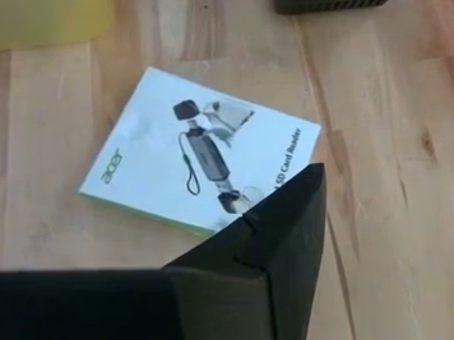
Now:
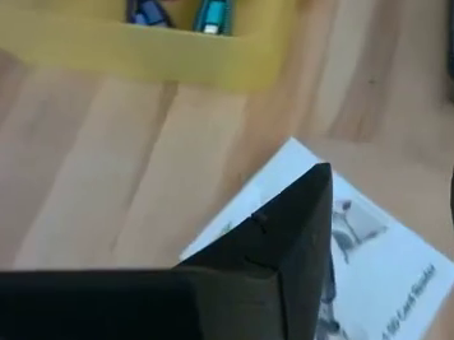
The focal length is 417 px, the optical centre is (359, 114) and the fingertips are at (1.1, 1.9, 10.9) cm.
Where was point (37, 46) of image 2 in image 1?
out of view
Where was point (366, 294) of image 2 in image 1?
[252, 163]
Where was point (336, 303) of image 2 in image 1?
[230, 177]
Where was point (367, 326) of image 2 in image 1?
[260, 185]
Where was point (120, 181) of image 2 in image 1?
out of view
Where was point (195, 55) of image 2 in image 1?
[21, 9]
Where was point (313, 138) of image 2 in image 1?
[168, 63]
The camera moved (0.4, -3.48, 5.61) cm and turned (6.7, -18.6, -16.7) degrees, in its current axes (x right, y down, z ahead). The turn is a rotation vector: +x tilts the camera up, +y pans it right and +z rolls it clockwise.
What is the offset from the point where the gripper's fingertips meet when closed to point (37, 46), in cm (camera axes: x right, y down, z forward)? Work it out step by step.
Same point in image 1: out of view, so can't triangulate
Depth ≈ 23.2 cm
Right of the camera ≈ -18.2 cm
Down from the camera ≈ -3.8 cm
From the fingertips = (right, down, depth) - fingertips = (-18.2, -3.8, 23.2) - (1.1, 1.9, 10.9) = (-19.3, -5.7, 12.3) cm
Would the fingertips close on that exact spot? no
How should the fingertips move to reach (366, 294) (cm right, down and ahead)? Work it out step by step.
Same point in image 1: (252, 163)
Lens distortion: small
Without the rotation = (252, 163) rotated by (-6.7, 18.6, 16.7) degrees = (371, 197)
Parallax in y = 197 - 294 = -97 px
Pixels from centre = 197 - 114 = 83 px
Depth = (focal length × move down - pixels from centre × move ahead) / parallax = (417 × (-3.48) - 83 × 5.61) / (-97) = (-1451.16 - 465.63) / (-97) = -1916.79 / (-97) = 19.8 cm
Right of the camera = (x - centre x) × depth / focal length = (366 - 359) × 19.8 / 417 = 0.3 cm
Down from the camera = (y - centre y) × depth / focal length = (294 - 114) × 19.8 / 417 = 8.5 cm
From the fingertips = (right, down, depth) - fingertips = (0.3, 8.5, 19.8) - (1.1, 1.9, 10.9) = (-0.8, 6.6, 8.9) cm
Would the fingertips close on that exact spot? no
